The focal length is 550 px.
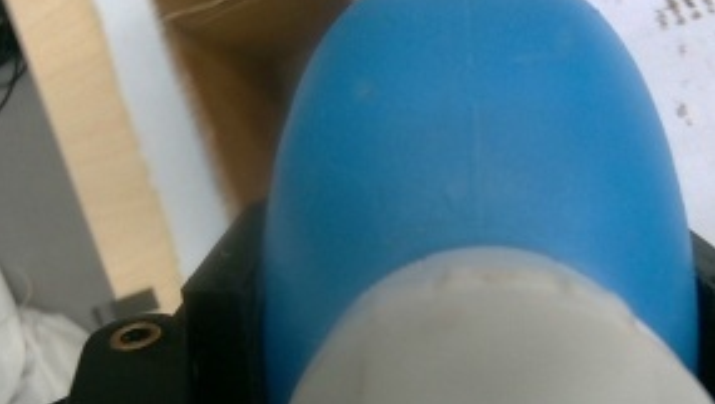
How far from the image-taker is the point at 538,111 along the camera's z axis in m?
0.08

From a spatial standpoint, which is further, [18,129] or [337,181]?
[18,129]

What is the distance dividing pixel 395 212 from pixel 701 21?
406 mm

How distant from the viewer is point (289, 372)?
8.5cm

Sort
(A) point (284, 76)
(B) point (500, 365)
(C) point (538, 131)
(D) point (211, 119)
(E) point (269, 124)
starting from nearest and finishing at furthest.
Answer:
(B) point (500, 365)
(C) point (538, 131)
(D) point (211, 119)
(E) point (269, 124)
(A) point (284, 76)

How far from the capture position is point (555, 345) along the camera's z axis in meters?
0.06

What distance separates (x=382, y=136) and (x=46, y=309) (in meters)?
1.40

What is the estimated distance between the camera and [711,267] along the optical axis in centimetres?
8.8

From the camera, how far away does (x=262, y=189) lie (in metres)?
0.33

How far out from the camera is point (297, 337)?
8.4 cm

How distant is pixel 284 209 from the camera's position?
0.294 feet

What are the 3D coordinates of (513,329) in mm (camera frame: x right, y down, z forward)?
(18, 15, 62)

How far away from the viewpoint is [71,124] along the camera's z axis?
0.50 m

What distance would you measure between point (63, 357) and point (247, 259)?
1.34 metres

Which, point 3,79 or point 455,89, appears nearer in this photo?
point 455,89

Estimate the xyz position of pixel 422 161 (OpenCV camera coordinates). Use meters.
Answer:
(0.010, -0.006, 0.081)

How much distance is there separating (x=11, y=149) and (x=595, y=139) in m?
1.42

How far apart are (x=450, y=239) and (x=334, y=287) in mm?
19

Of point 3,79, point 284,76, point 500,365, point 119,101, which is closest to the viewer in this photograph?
point 500,365

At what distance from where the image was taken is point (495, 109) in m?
0.08

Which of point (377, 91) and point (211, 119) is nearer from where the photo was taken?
point (377, 91)

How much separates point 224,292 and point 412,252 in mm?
31

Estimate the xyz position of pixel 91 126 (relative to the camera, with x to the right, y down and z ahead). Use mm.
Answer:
(-232, -66, 495)
